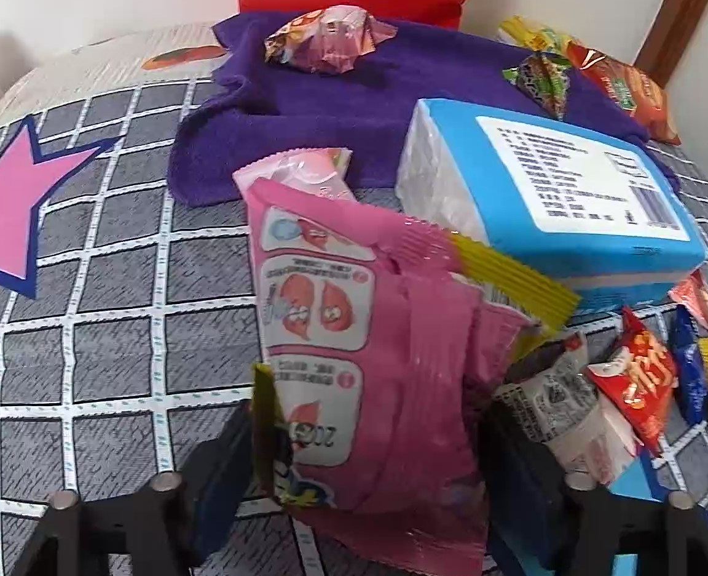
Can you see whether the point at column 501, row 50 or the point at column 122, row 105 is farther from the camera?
the point at column 501, row 50

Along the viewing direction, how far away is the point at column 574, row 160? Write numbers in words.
five inches

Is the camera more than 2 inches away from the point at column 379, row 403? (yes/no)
yes

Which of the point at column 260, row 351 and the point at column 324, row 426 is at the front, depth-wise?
the point at column 324, row 426

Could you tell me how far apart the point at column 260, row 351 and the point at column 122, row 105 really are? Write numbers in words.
nine inches

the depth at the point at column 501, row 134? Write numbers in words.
five inches

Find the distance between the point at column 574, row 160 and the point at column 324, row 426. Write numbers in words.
six inches

